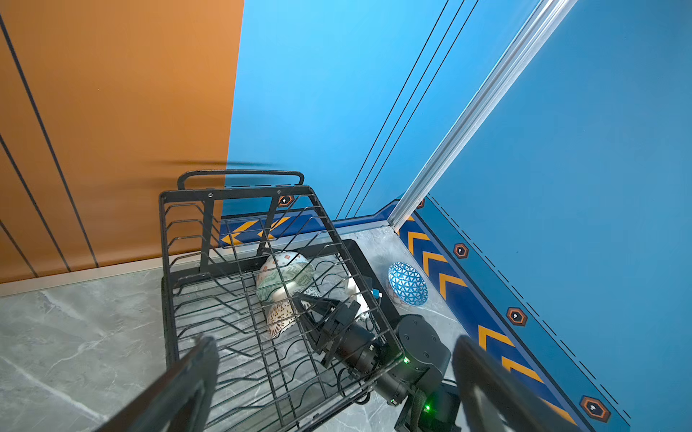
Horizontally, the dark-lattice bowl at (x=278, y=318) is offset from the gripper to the left.
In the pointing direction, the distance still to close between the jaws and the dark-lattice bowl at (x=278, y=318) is 22.3 centimeters.
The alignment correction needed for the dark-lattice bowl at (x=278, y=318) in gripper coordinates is 9.3 centimeters to the left and 23.7 centimeters down.
